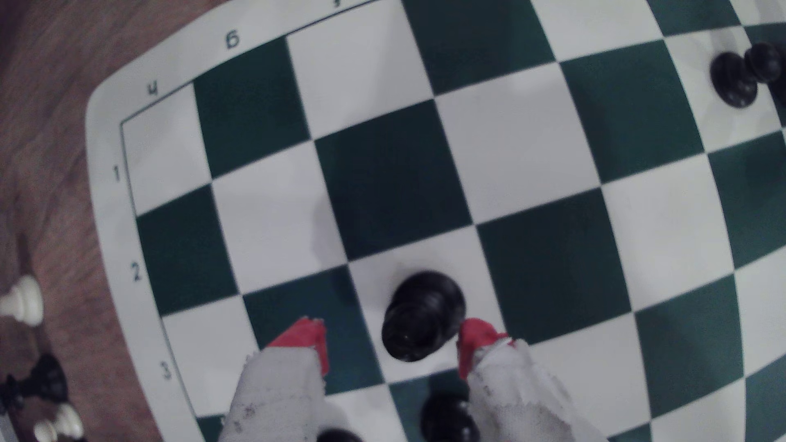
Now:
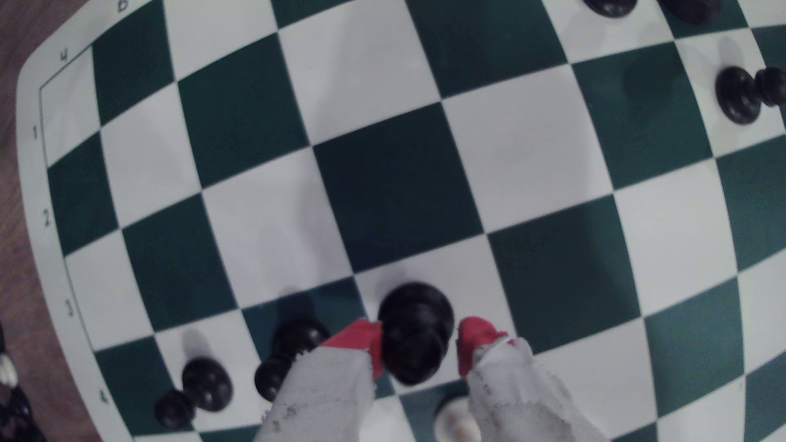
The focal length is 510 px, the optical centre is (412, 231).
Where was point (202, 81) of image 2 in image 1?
[346, 143]
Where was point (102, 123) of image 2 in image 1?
[214, 175]
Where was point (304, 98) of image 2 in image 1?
[466, 173]
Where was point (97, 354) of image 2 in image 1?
[201, 417]
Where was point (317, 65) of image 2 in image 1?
[479, 139]
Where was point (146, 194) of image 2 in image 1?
[277, 259]
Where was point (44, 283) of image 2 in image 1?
[130, 339]
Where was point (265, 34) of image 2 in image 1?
[420, 100]
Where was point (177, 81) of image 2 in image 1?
[314, 140]
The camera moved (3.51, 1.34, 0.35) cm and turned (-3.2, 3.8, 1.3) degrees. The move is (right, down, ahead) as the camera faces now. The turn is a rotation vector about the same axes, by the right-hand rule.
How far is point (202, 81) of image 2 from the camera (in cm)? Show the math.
Same point in image 1: (346, 143)
Lens distortion: too large to triangulate
Depth by eye: about 13.6 cm
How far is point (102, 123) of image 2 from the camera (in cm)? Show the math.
Same point in image 1: (214, 175)
Lens distortion: too large to triangulate
Depth by eye: about 14.1 cm
